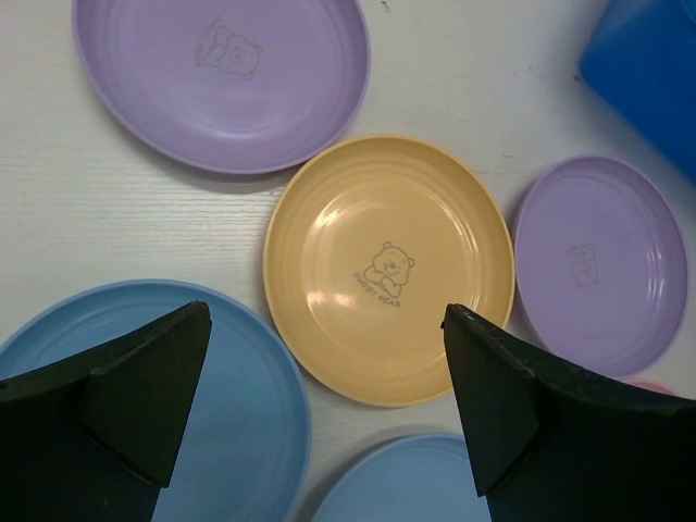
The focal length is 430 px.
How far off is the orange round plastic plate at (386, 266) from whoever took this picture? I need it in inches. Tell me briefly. Maybe 13.0 inches.
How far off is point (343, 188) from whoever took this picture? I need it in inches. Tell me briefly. Maybe 12.7 inches.
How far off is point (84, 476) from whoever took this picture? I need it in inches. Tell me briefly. Maybe 3.2 inches.
